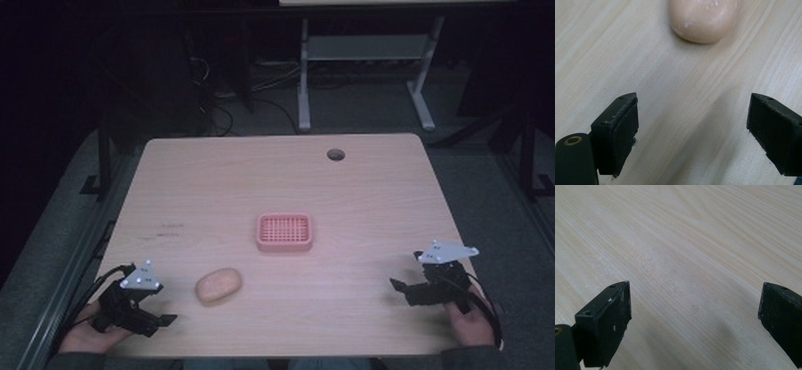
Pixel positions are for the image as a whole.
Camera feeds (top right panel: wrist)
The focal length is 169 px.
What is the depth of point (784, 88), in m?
0.131
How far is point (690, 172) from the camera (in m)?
0.119
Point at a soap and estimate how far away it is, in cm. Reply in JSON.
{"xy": [703, 19], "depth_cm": 11.6}
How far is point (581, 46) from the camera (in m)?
0.138
